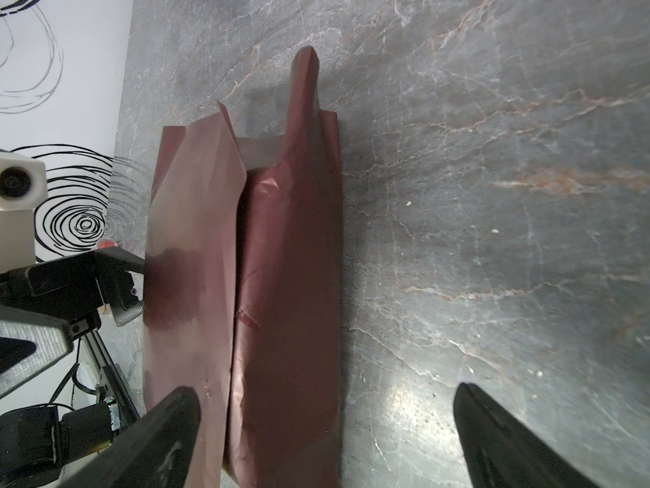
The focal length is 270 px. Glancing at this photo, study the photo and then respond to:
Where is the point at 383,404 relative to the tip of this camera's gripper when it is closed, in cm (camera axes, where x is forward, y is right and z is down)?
(7.1, 3.5, 4.1)

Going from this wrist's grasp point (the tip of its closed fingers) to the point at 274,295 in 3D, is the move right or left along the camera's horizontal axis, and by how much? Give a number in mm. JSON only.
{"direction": "left", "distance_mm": 26}

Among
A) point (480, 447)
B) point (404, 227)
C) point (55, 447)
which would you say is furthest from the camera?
point (55, 447)

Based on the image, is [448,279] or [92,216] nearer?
[448,279]

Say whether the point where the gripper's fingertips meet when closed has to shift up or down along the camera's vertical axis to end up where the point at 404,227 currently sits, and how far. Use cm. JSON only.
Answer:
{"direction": "up", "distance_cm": 6.0}

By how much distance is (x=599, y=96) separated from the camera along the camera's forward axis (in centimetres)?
11.3

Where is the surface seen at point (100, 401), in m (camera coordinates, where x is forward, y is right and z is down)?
(0.438, -0.359, 0.235)

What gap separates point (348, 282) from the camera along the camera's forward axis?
0.19 m

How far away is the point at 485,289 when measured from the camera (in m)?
0.14

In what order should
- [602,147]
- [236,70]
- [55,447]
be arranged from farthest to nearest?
[55,447]
[236,70]
[602,147]

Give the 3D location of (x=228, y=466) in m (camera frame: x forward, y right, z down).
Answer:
(0.136, -0.048, 0.103)

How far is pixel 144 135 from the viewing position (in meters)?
0.45

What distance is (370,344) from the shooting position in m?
0.17

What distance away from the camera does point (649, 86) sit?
104 millimetres

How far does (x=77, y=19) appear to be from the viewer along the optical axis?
0.51 m

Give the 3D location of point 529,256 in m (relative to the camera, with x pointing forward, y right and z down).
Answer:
(0.125, 0.095, 0.005)

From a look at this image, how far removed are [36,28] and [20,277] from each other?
565mm

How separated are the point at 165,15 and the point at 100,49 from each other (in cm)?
24.0

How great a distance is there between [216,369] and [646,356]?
18.3cm

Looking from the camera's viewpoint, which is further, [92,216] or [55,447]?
[92,216]

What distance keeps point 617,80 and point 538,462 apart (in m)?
0.14

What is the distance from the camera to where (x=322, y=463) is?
16.7 centimetres

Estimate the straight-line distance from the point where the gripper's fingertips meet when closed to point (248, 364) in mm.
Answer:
52

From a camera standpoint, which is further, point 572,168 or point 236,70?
point 236,70

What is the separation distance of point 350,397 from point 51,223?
2.303 feet

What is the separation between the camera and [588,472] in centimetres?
11.0

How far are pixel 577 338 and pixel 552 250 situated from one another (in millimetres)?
35
